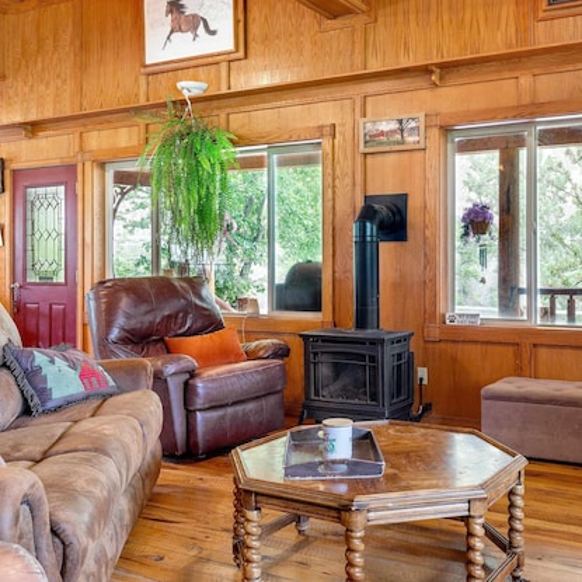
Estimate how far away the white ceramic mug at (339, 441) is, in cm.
214.1
